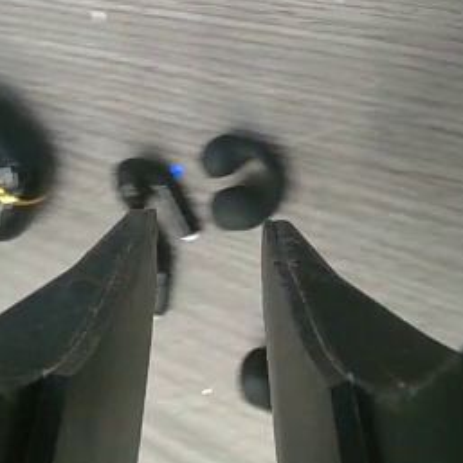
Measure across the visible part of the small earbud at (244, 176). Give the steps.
True span ≈ 2.5 cm
Opposite edges: (237, 133), (254, 226)
Apparent span = √((254 − 237)² + (226 − 133)²) = 95 px
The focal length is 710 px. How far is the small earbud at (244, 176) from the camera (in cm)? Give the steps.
Distance = focal length × true span / apparent span = 710 × 2.5 / 95 = 18.7 cm
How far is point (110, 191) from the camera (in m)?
0.231
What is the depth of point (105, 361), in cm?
8.4
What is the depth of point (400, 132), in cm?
17.2
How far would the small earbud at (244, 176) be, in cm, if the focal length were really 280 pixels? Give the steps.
Distance = focal length × true span / apparent span = 280 × 2.5 / 95 = 7.4 cm
